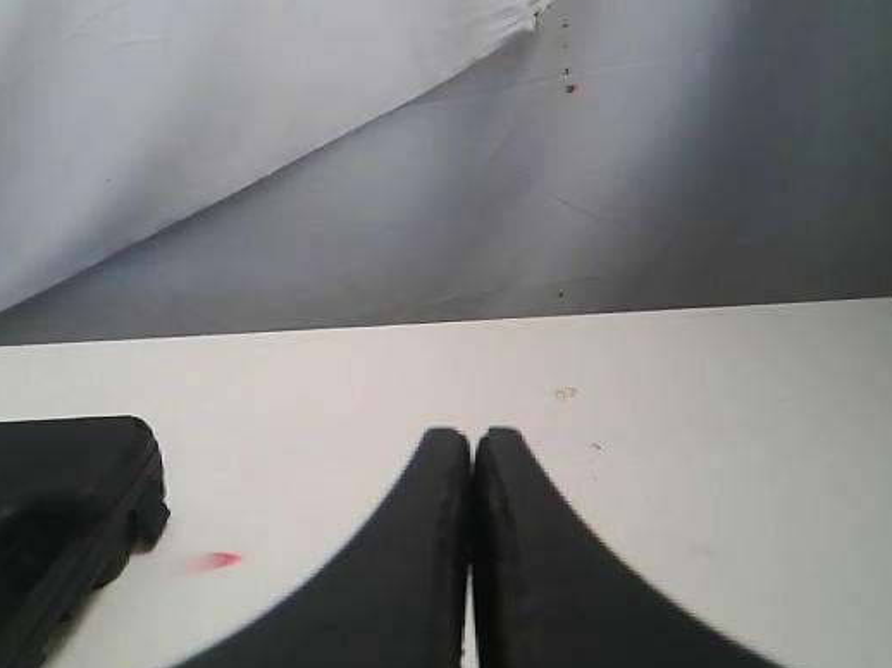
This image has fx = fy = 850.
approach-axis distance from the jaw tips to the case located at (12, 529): 25.3 cm
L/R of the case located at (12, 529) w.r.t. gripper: left
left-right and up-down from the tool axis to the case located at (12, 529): left 21.6 cm, down 17.8 cm
